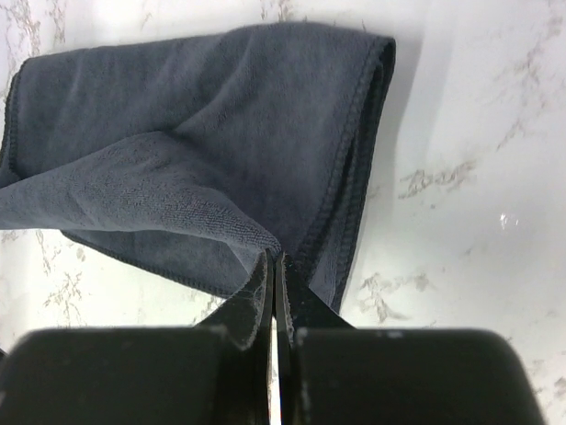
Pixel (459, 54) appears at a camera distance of 17.2 cm.
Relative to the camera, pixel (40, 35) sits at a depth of 31.5 cm.
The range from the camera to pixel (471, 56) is 17.0 cm.
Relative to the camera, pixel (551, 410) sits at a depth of 17.4 cm.
